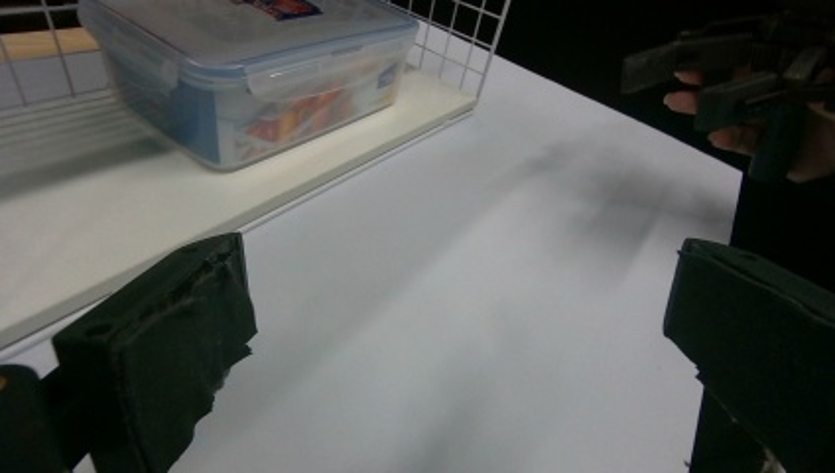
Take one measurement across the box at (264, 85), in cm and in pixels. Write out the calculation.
Real size ≈ 19.6 cm
Edge pixels: (113, 85), (398, 85)
Size in pixels = 398 − 113 = 285 px
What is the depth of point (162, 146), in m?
0.262
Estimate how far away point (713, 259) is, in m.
0.075
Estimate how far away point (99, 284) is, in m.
0.186
